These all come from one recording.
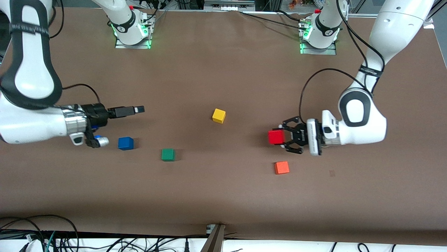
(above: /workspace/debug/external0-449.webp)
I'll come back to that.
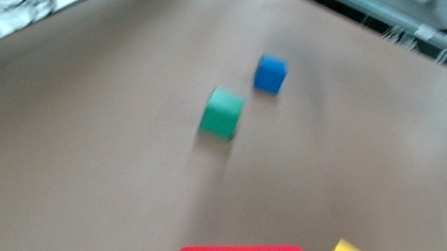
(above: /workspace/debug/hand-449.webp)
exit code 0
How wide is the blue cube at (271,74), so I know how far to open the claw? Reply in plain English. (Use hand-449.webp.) 5.6 cm
